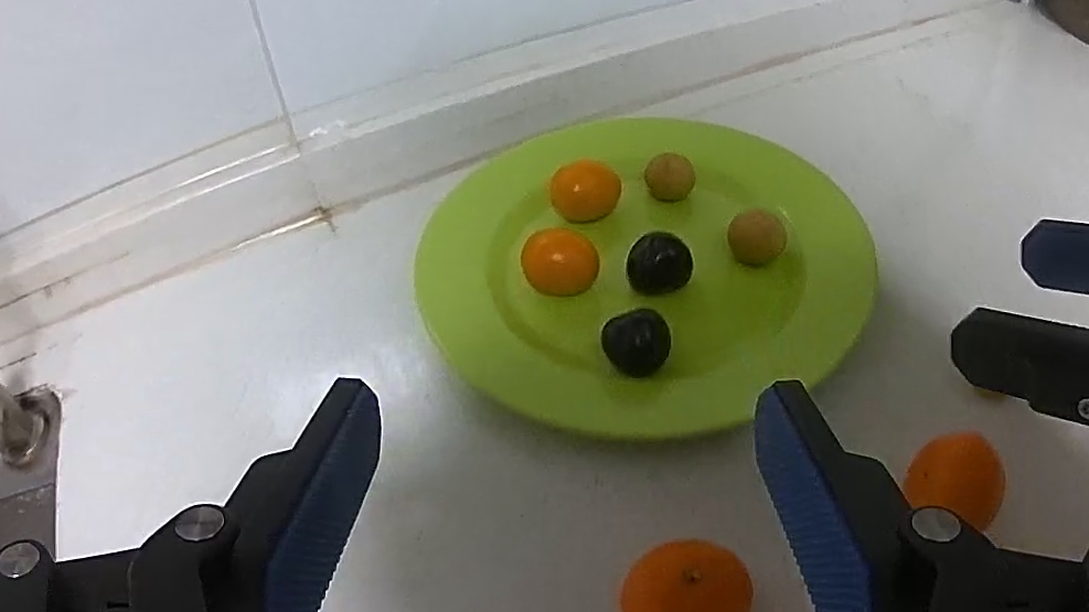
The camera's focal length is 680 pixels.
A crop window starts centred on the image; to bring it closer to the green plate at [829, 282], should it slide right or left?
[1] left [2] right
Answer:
[2]
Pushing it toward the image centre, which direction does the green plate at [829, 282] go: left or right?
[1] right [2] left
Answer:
[2]
